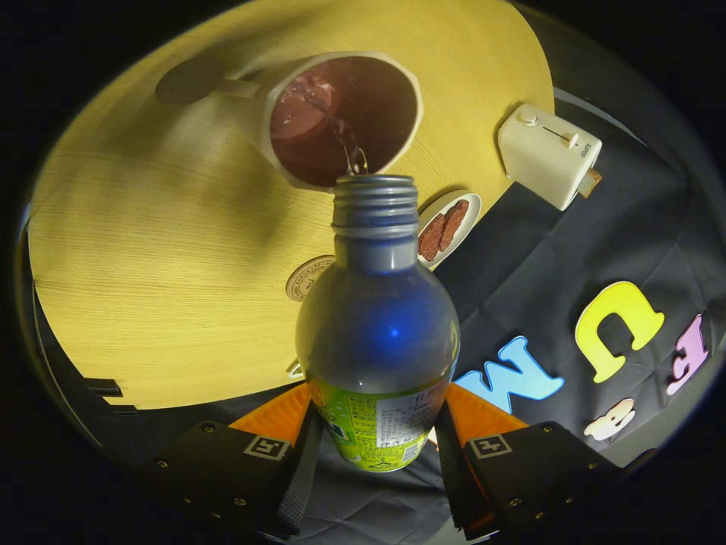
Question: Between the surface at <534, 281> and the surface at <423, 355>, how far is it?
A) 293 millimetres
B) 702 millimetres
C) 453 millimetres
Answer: B

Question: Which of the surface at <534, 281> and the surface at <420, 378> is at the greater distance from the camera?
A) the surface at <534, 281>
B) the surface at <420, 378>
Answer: A

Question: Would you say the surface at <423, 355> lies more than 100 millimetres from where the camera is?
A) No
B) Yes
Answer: A

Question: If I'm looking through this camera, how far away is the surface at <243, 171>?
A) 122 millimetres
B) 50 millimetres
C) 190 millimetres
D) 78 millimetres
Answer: C

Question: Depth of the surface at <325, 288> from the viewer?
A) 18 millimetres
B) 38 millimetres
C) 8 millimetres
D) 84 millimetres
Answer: D

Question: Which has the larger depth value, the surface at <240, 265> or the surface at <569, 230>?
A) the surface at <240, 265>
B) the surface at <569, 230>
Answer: B

